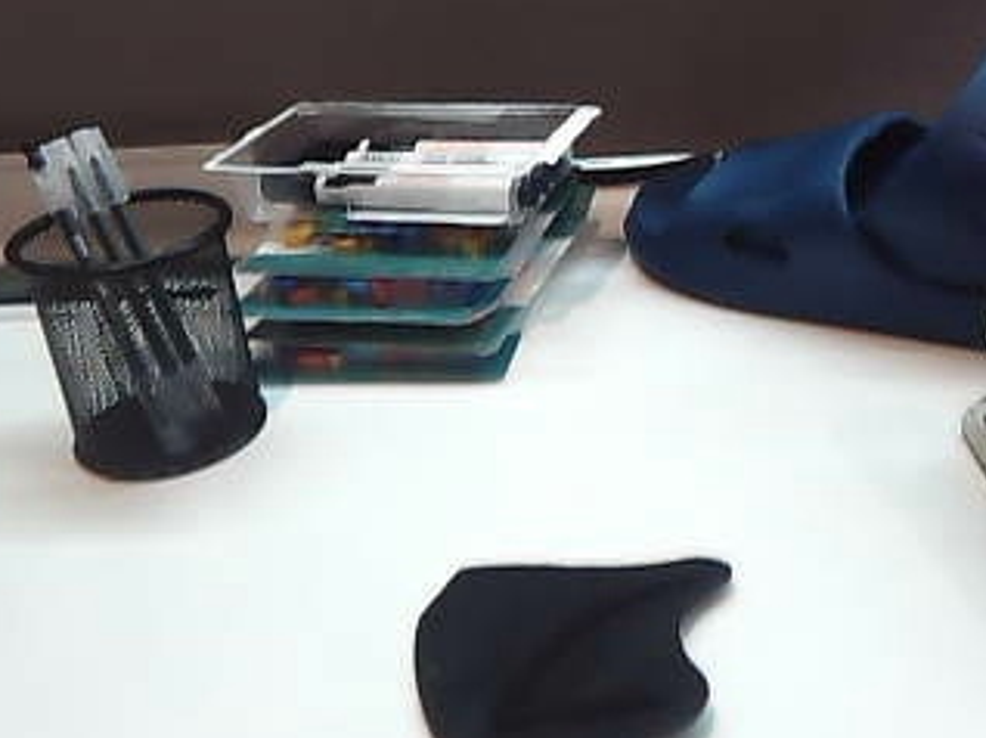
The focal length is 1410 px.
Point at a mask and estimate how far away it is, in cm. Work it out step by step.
Position in the image: (562, 683)
Edge pixels: (420, 697), (709, 688)
Size in pixels = sqrt((709 - 420)^2 + (697 - 688)^2) = 289 px
Physical size ≈ 9.3 cm
Distance from the camera = focal length * physical size / size in pixels = 1410 * 9.3 / 289 = 45.4 cm
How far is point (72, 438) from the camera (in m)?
0.632
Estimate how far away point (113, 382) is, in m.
0.586
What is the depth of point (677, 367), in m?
0.634
